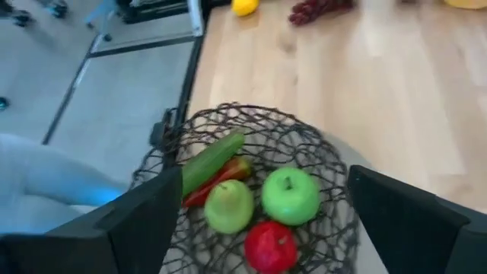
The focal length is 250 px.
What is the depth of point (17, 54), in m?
2.628
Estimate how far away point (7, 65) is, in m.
2.572
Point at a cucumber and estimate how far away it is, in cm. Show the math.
Location: (205, 164)
Edge pixels: (201, 151), (217, 171)
Size in the image = sqrt((217 - 201)^2 + (171 - 151)^2) = 26 px
Physical size: about 4.0 cm
Depth = focal length * physical size / size in the image = 250 * 4.0 / 26 = 38.5 cm
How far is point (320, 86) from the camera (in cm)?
47.7
